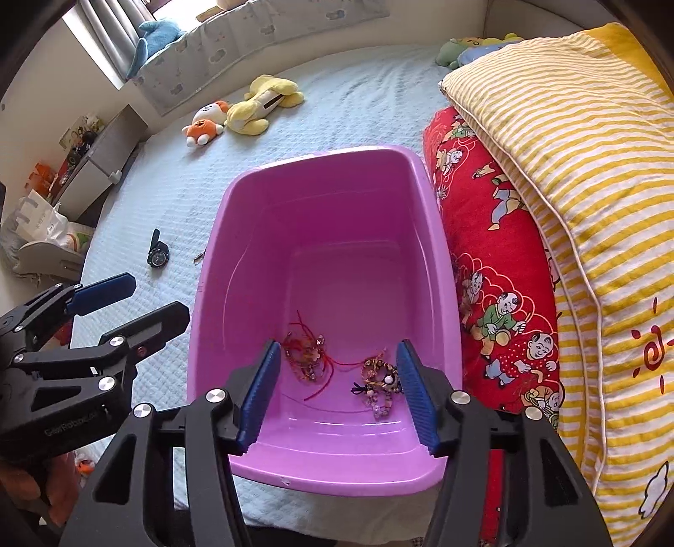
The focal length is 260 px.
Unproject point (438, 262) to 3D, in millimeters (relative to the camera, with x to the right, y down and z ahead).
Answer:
(87, -22, 213)

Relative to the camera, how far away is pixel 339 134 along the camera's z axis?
22.13 inches

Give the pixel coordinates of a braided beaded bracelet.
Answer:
[379,374]

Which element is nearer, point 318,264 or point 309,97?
point 318,264

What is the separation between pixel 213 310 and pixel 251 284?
86mm

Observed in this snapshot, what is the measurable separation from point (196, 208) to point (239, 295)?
425mm

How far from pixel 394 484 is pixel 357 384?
207 millimetres

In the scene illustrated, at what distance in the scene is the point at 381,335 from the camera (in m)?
0.38

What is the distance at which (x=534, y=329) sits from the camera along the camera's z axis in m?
0.16

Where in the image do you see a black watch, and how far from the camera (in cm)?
(156, 256), 52.9 cm

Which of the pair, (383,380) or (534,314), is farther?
(383,380)

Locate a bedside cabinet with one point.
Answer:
[97,168]

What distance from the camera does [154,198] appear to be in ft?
2.21

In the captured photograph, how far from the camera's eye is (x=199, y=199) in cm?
59.8

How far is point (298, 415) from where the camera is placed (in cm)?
36.7

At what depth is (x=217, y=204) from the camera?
57.0 cm

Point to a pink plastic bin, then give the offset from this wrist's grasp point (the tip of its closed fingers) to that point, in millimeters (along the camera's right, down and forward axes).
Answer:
(316, 157), offset (-29, -197, 162)

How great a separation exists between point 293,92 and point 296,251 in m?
0.57

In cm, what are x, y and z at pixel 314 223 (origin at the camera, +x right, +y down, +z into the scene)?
(-3.9, -10.2, 40.4)

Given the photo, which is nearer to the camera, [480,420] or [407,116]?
[480,420]

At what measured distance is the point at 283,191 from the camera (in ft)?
1.11

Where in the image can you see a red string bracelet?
(305, 358)
